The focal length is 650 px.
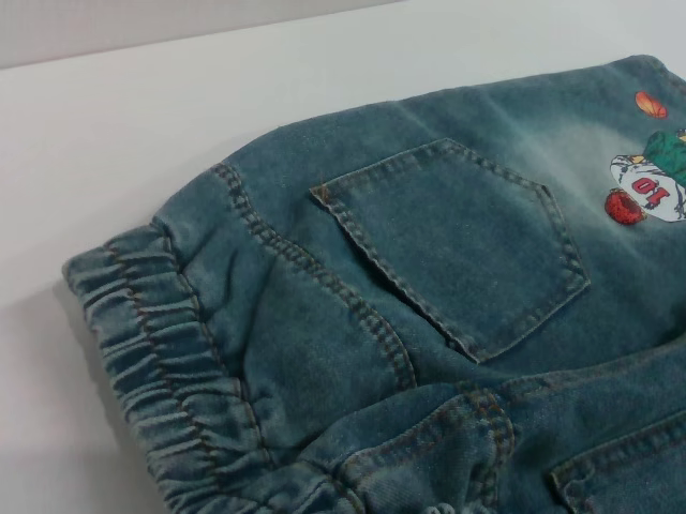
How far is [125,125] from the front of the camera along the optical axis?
367mm

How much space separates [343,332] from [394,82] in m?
0.235

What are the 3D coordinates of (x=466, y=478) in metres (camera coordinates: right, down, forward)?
(0.054, 0.090, 0.271)

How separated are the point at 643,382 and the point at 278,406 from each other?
0.189 meters

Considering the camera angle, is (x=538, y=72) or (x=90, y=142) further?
(x=538, y=72)

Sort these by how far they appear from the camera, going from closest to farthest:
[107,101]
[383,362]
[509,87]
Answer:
1. [383,362]
2. [107,101]
3. [509,87]

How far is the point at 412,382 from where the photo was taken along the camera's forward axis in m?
0.295

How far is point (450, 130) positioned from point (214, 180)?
0.180 m

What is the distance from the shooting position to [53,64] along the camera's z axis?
377 mm

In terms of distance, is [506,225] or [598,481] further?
[506,225]

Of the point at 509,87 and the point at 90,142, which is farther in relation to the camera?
the point at 509,87

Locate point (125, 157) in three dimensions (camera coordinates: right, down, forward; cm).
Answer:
(-11.4, -5.5, 35.4)

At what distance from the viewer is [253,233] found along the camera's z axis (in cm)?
33.4

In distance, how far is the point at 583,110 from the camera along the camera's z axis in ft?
1.684

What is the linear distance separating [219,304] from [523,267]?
7.23 inches

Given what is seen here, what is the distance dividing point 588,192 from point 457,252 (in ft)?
0.435

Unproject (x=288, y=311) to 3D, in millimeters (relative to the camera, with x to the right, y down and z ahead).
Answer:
(-22, 24, 300)

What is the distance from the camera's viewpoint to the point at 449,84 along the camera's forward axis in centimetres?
48.3

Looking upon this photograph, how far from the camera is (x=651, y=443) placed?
32.3 cm

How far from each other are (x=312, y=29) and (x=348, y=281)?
0.773ft

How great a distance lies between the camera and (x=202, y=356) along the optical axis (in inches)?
11.14

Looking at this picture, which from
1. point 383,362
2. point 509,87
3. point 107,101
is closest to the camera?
point 383,362

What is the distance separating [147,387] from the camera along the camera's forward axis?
27.0cm
